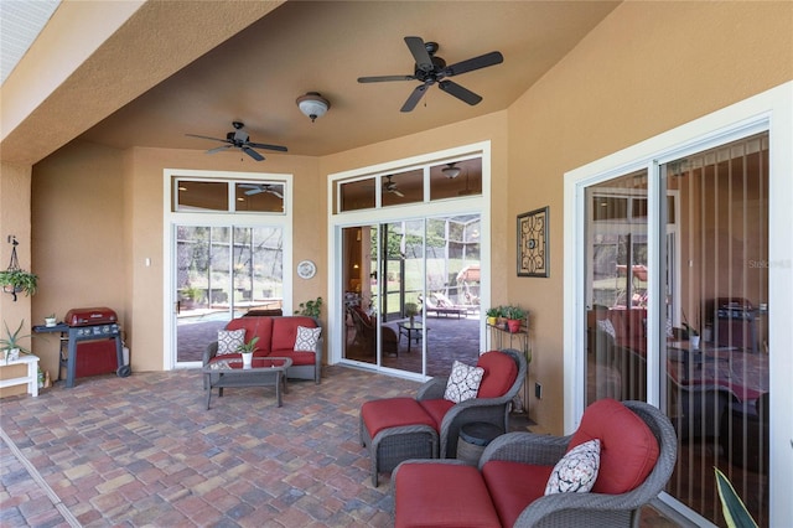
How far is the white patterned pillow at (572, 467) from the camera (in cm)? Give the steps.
Edges: (598, 439), (544, 495)
True size ≈ 37.4 cm
Size in pixels = √((598 − 544)² + (495 − 439)²) = 78 px
Focal length ≈ 360 px
Distance = focal length × true size ÷ size in pixels = 360 × 37.4 ÷ 78 = 172.6 cm
